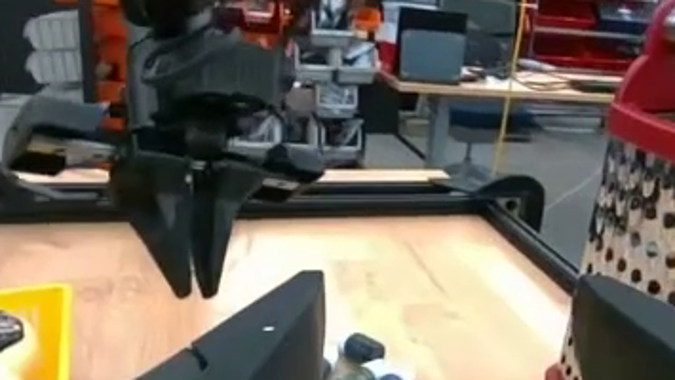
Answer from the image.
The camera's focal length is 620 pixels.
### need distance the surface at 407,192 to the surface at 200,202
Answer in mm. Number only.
420

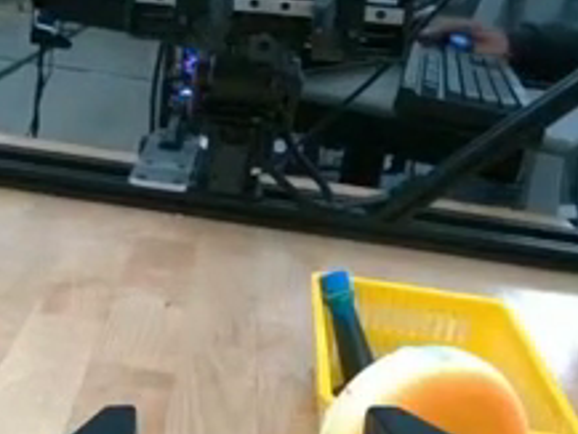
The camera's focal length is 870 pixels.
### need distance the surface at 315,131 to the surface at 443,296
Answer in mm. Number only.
554

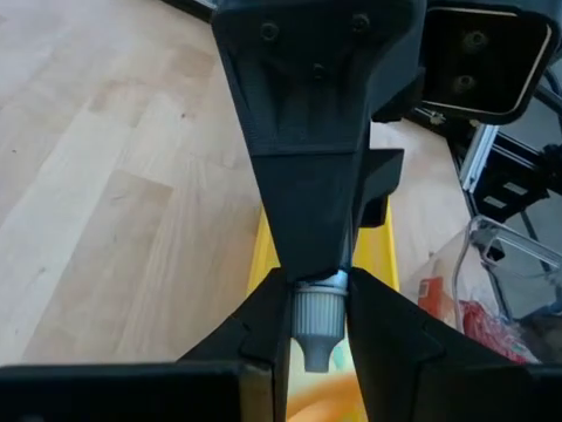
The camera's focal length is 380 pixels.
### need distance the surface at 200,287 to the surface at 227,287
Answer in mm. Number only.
21

